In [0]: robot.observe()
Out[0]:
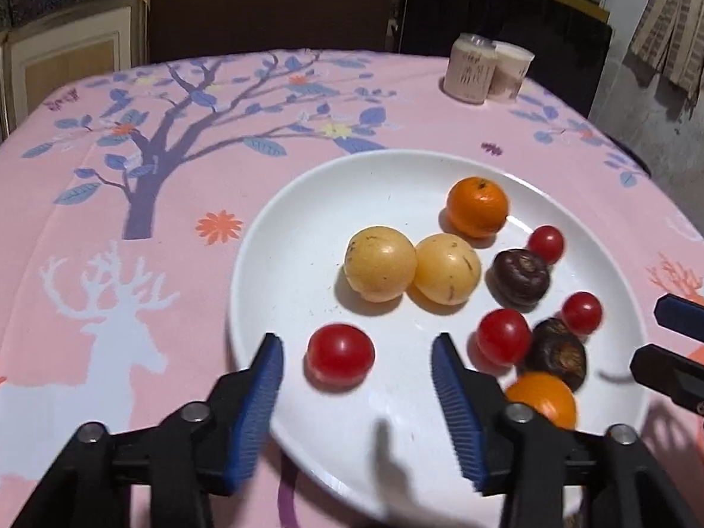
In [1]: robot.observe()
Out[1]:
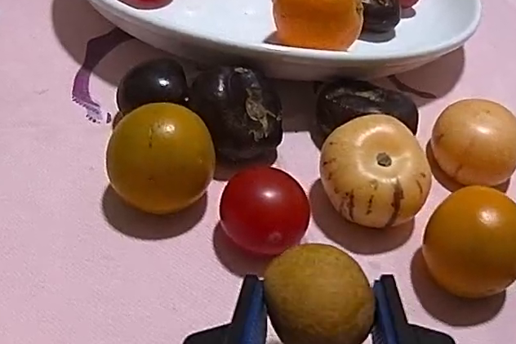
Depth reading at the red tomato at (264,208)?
Approximately 0.155 m
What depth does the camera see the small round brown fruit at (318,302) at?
Approximately 0.106 m
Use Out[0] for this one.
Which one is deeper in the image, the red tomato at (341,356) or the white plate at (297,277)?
The white plate
